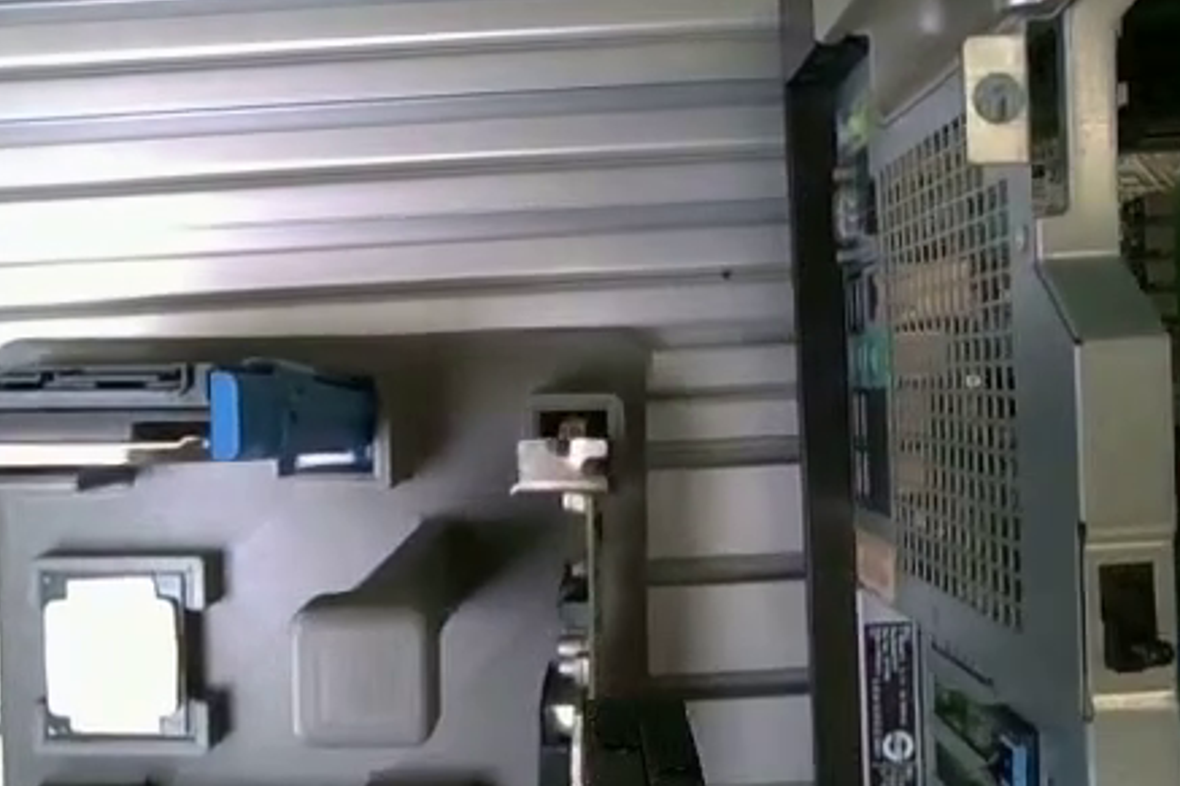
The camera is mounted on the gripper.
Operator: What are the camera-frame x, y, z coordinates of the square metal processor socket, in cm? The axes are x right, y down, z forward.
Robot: (-14.1, 5.9, 33.9)
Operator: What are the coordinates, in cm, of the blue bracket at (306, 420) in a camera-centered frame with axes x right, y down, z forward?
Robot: (-5.5, -0.2, 23.5)
